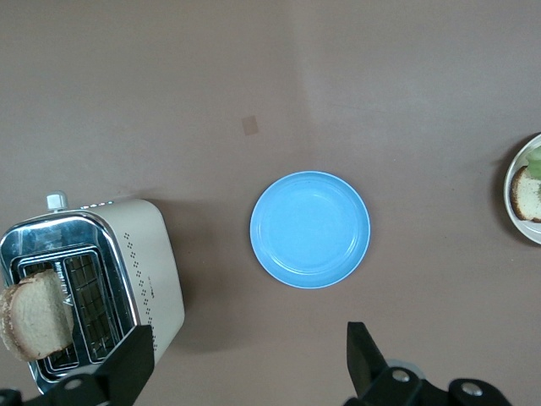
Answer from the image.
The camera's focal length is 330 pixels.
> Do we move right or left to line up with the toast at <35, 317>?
Easy: left.
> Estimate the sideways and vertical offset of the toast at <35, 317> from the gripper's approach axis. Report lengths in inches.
It's 10.7 inches left and 3.5 inches down in the gripper's frame.
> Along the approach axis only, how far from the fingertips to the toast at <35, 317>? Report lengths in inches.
8.3 inches from the fingertips.
